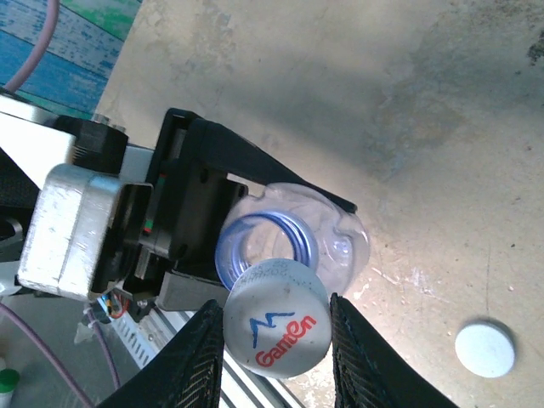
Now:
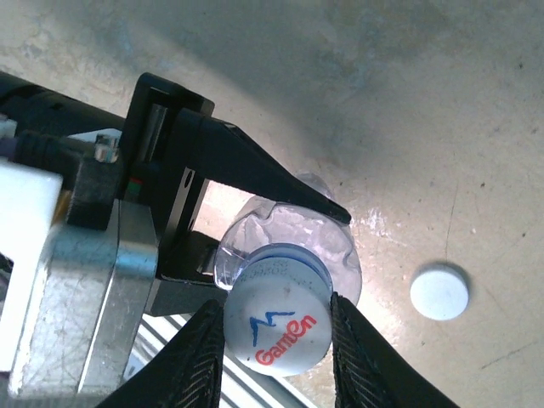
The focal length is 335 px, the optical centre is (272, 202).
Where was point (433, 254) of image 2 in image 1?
[475, 310]
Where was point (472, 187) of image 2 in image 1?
[503, 247]
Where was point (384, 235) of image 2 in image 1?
[427, 291]
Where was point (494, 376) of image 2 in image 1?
out of view
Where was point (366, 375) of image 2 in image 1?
on the gripper
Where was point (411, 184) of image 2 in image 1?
[448, 246]
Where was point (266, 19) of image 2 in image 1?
[326, 123]
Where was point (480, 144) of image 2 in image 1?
[505, 211]
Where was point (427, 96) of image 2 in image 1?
[454, 173]
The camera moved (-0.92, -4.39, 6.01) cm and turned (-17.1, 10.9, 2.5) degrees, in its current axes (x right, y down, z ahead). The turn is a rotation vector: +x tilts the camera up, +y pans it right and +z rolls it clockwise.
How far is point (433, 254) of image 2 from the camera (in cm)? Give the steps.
Same point in image 1: (475, 310)
Lens distortion: small
With the camera's turn undone = (475, 310) rotated by (17.1, -10.9, -2.5) degrees = (391, 195)
Disparity in y = 195 - 254 = -59 px
Pixels from centre = 195 - 202 = -7 px
Depth = (focal length * move down - pixels from centre * move ahead) / disparity = (335 * (-4.39) - (-7) * 6.01) / (-59) = (-1470.65 - (-42.07)) / (-59) = -1428.58 / (-59) = 24.2 cm
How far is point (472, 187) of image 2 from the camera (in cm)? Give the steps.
Same point in image 1: (503, 247)
Lens distortion: small
With the camera's turn undone = (503, 247) rotated by (17.1, -10.9, -2.5) degrees = (420, 139)
Disparity in x = 420 - 472 = -52 px
Pixels from centre = 420 - 272 = 148 px
Depth = (focal length * move right - pixels from centre * move ahead) / disparity = (335 * (-0.92) - 148 * 6.01) / (-52) = (-308.2 - 889.48) / (-52) = -1197.68 / (-52) = 23.0 cm
